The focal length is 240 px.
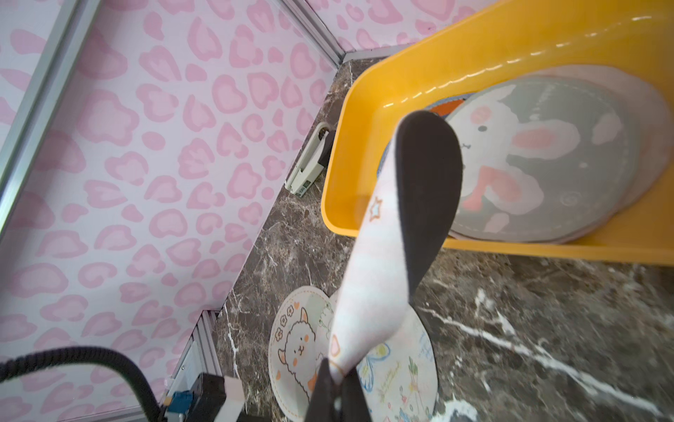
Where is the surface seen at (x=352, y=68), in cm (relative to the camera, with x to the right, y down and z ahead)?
(4.2, -29.5, 52.2)

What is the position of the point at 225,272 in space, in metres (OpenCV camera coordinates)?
(-0.300, 0.156, 0.650)

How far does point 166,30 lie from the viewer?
0.42 metres

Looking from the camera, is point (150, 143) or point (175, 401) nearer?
point (175, 401)

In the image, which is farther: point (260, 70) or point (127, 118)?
point (260, 70)

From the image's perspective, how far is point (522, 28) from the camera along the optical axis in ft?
0.85

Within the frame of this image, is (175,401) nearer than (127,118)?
Yes

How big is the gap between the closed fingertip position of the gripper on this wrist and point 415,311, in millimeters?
222

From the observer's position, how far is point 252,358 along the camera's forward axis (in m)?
0.46

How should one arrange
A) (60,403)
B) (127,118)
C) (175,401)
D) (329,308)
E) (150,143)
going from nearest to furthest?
(175,401), (329,308), (127,118), (150,143), (60,403)

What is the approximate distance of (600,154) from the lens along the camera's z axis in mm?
203

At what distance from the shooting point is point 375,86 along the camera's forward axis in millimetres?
374

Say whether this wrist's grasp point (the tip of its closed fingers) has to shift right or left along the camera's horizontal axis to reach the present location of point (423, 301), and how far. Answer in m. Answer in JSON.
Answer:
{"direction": "right", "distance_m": 0.106}

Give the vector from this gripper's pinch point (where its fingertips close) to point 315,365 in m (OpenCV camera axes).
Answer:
(-0.029, 0.165, 0.258)

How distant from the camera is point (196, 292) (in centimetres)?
62.2

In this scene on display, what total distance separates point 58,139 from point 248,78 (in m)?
0.34

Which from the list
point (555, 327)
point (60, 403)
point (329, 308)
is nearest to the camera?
point (555, 327)

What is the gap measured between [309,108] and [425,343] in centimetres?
55.8

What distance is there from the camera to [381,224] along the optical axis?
3.36 inches

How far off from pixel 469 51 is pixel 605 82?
135 mm

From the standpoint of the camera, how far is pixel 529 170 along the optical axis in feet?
0.76

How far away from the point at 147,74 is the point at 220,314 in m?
0.50

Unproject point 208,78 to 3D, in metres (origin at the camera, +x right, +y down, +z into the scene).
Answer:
(-0.254, -0.250, 0.476)

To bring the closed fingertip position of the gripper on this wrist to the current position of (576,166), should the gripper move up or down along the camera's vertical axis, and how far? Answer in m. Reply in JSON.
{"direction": "up", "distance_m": 0.088}

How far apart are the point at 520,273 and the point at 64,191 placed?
2.259ft

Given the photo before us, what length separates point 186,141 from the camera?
0.49 meters

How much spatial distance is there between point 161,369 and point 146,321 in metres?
0.17
